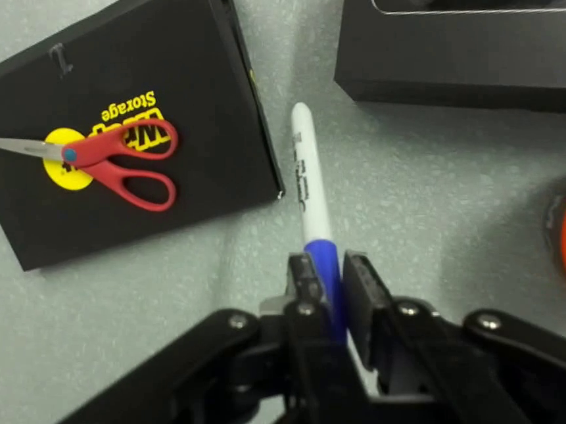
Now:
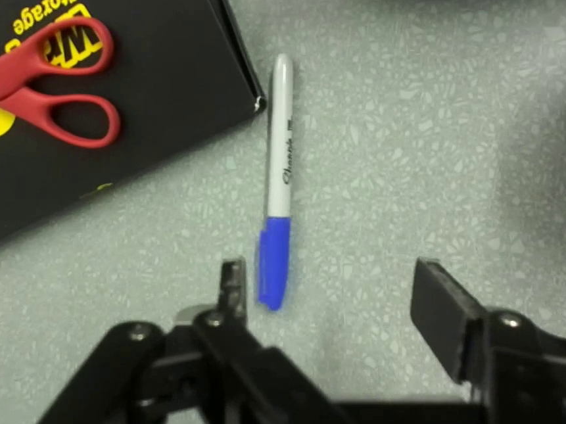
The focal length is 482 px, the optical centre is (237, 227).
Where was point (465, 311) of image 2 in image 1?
on the gripper
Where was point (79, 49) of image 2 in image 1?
[151, 139]
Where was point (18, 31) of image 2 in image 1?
[104, 118]
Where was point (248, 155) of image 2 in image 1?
[268, 226]
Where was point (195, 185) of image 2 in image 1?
[225, 241]
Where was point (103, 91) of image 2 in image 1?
[165, 170]
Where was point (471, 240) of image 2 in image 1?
hidden
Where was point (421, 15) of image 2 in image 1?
[400, 150]
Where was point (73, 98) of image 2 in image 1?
[143, 174]
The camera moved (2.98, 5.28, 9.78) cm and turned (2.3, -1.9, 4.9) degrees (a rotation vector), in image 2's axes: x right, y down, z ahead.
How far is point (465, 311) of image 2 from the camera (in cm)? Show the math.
In image 1: it moves with the camera, so can't triangulate
Depth by eye ≈ 12.8 cm
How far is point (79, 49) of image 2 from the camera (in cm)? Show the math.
In image 1: (151, 139)
Lens distortion: small
Without the rotation = (151, 139) rotated by (-2.3, 1.9, -4.9) degrees = (162, 166)
Shift in y = 166 − 49 = 117 px
Pixels from centre = 166 − 227 = -61 px
Depth = (focal length × move down − pixels from centre × move ahead) ÷ shift = (482 × 5.28 − (-61) × 9.78) ÷ 117 = (2544.96 − (-596.58)) ÷ 117 = 3141.54 ÷ 117 = 26.9 cm
